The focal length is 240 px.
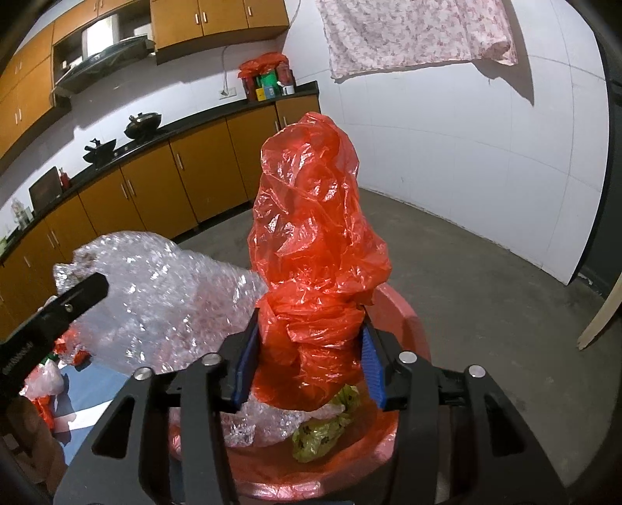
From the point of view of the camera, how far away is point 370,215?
1370 mm

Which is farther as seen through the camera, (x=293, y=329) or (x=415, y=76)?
(x=415, y=76)

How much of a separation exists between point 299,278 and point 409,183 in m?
1.402

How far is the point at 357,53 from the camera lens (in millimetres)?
1053

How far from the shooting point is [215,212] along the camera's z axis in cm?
161.1

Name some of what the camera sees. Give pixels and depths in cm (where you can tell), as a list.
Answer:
- crumpled red plastic bag [311,241]: 10.0 cm
- yellow-green bag [323,427]

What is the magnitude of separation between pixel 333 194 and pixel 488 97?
3.577 ft

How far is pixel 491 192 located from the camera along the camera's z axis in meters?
0.855

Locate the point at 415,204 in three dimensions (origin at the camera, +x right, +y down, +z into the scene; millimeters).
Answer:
(640, -290, 1343)

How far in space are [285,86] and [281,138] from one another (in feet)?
6.652

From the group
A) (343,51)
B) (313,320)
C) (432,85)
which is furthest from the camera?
(343,51)

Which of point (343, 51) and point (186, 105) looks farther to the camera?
point (186, 105)

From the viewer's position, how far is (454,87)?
0.735 m

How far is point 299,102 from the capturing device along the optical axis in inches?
60.72

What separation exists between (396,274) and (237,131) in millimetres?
1339

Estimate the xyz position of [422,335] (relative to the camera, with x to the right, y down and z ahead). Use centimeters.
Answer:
(10.1, 7.5, 19.1)

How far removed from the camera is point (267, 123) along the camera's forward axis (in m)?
1.507

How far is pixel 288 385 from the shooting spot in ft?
0.320
